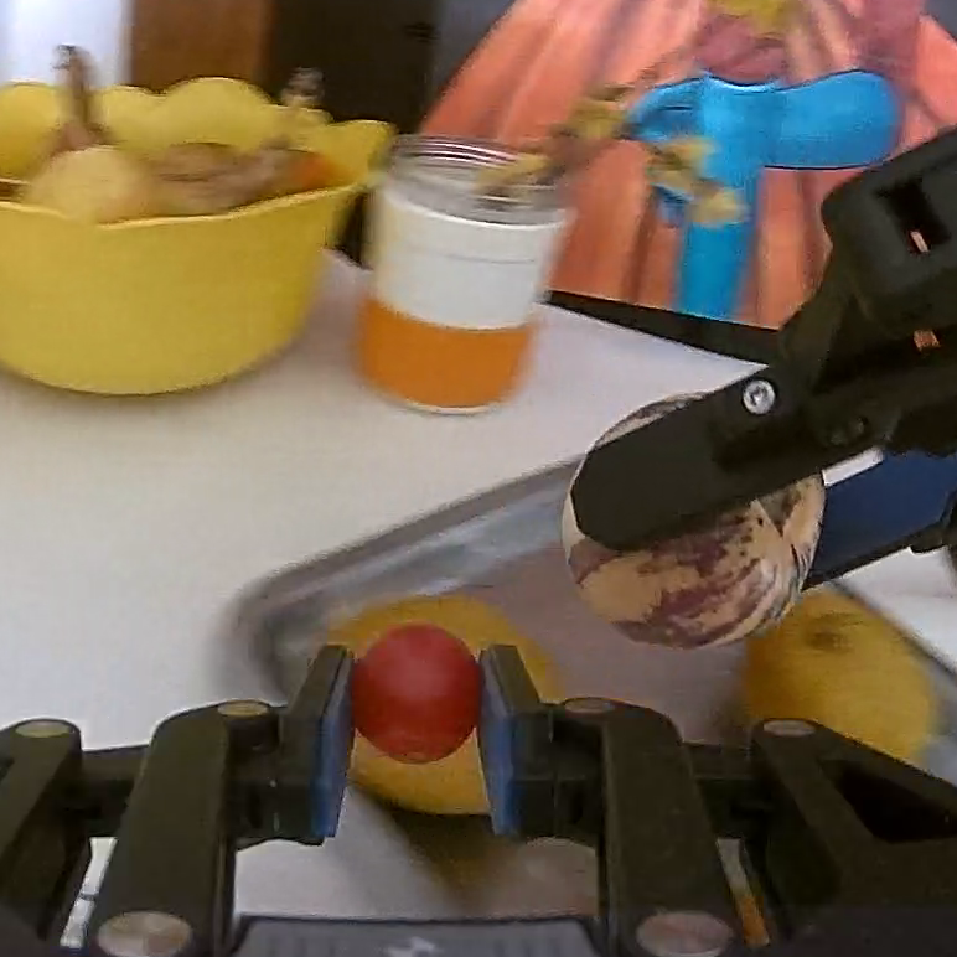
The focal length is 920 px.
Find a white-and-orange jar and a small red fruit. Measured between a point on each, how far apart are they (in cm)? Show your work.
White-and-orange jar: pixel (465, 255), depth ≈ 36.0 cm
Small red fruit: pixel (417, 686), depth ≈ 13.9 cm
Difference across the image ≈ 11.4 cm
Depth difference = 36.0 - 13.9 = 22.1 cm
Straight-line distance = √(difference across the image² + depth difference²) = √(11.4² + 22.1²) = 24.9 cm
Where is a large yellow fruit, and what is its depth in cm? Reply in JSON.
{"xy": [451, 787], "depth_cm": 20.7}
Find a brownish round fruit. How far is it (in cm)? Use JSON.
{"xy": [727, 580], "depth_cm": 14.9}
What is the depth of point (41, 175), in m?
0.304
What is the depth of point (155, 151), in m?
0.434
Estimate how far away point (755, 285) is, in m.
0.773
